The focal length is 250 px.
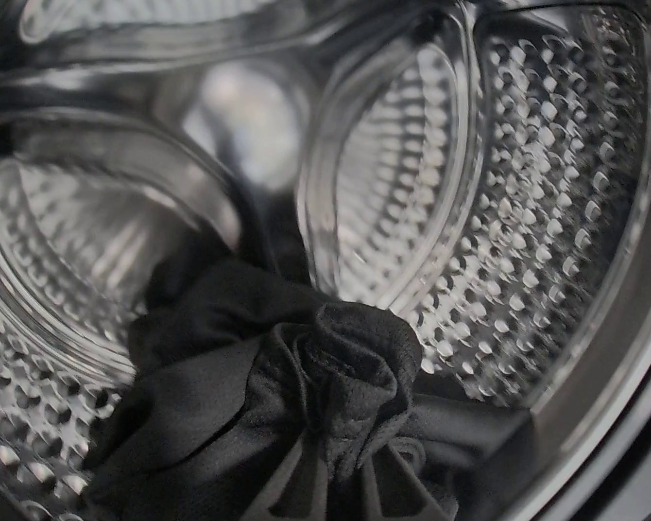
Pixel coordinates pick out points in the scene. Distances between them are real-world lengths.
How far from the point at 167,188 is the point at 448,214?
29.9 cm

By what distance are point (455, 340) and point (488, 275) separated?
78 mm

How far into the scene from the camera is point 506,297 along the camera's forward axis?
0.21m

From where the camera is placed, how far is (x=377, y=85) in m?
0.17

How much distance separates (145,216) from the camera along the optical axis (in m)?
0.15

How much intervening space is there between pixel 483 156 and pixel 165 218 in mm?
321

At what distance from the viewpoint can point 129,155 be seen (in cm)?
12.5

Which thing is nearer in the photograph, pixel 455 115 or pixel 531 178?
pixel 531 178

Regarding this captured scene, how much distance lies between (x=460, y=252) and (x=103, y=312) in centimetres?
37.8

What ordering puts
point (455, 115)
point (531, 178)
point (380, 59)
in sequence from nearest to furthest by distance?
point (380, 59) < point (531, 178) < point (455, 115)

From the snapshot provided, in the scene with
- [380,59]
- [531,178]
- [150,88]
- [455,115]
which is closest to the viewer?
[150,88]

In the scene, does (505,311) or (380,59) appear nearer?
(380,59)

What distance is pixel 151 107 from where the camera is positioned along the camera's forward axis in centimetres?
11.5

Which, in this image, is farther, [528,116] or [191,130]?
[528,116]

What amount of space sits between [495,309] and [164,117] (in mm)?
309

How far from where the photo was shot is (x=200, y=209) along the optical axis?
0.503 ft

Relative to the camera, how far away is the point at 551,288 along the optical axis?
0.18m

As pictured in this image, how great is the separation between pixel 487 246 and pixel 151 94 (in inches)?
12.52

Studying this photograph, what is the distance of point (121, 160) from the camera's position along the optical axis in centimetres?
12.6

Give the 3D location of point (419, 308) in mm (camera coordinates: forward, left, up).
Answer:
(298, -118, -58)

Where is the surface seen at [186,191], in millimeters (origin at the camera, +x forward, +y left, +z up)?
(146, 87, 45)

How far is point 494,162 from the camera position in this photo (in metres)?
0.24

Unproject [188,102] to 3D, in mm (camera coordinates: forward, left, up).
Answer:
(121, 76, 90)
